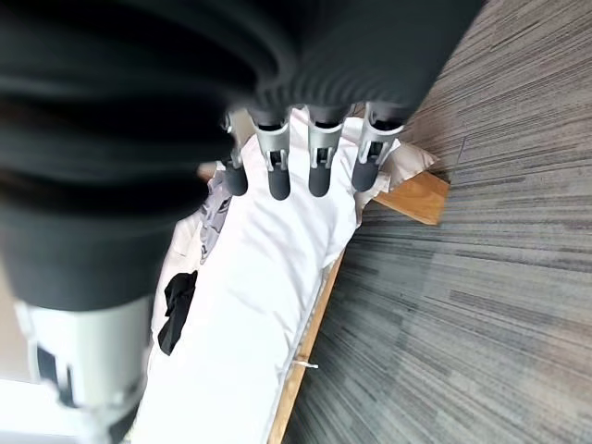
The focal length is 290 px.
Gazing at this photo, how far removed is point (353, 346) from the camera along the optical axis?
3.218 ft

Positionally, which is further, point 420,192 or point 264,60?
point 420,192

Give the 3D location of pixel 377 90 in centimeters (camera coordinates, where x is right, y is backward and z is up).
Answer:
(2.6, -8.0, 4.0)

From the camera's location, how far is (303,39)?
0.202 feet

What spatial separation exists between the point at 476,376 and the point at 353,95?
0.76 m

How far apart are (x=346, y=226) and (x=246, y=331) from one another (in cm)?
34.7

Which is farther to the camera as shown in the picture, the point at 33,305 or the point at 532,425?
the point at 532,425

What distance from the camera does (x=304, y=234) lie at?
0.68 meters

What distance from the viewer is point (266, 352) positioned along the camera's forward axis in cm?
67.1

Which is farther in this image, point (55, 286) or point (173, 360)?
point (173, 360)

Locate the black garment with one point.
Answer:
(176,310)

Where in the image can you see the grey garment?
(215, 216)

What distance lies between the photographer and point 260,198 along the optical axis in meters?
0.67

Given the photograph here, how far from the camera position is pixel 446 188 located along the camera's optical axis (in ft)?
2.76

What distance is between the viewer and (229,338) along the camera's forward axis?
66.0 centimetres

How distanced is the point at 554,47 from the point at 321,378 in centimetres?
118.8

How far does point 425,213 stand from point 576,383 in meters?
0.47

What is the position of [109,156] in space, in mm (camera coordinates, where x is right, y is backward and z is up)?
(-31, -53, 14)

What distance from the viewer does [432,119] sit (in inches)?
39.94
